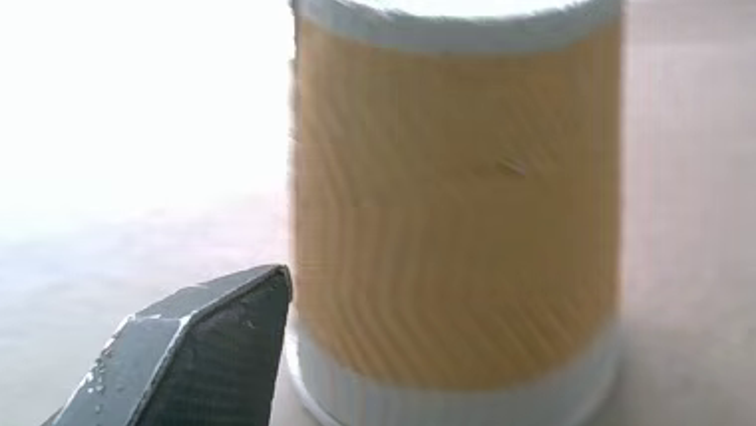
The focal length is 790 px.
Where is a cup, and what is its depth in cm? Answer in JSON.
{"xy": [452, 180], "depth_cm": 12.3}
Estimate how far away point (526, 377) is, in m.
0.143
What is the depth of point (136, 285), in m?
0.181
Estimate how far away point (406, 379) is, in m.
0.139
